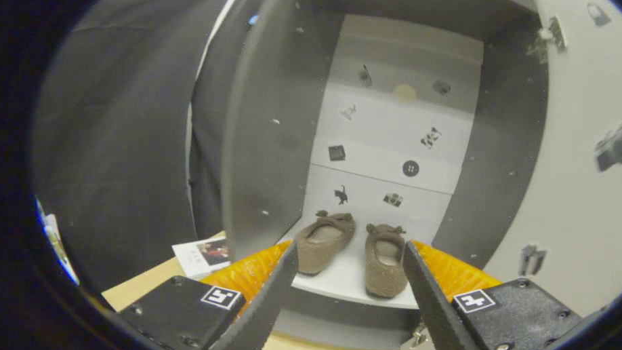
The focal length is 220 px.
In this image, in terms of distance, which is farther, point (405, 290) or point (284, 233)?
point (284, 233)

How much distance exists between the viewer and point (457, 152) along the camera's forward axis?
1.323 ft

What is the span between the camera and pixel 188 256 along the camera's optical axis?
56.6 cm

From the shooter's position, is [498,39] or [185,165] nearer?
[498,39]

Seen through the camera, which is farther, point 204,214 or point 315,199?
point 204,214

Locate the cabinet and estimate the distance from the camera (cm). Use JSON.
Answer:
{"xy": [507, 136], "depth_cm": 22.1}

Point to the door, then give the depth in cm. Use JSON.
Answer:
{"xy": [263, 129], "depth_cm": 28.8}

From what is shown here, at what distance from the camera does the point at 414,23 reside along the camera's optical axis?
36.1 centimetres

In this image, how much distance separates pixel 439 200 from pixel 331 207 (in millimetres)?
261

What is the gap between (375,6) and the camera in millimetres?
320

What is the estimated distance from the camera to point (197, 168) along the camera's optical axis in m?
0.94

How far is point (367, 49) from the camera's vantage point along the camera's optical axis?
16.56 inches

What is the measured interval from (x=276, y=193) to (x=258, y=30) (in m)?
0.30

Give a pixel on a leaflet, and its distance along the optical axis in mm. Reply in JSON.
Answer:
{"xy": [203, 255], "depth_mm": 598}

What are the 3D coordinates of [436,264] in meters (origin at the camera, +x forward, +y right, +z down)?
(0.103, 0.070, 0.063)

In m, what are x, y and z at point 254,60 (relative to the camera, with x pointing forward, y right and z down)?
(0.213, -0.072, -0.147)

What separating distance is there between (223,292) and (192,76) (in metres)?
1.01

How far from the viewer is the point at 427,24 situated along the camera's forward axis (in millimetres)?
344

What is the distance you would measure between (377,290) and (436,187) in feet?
0.99

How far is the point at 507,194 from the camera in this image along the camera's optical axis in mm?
196
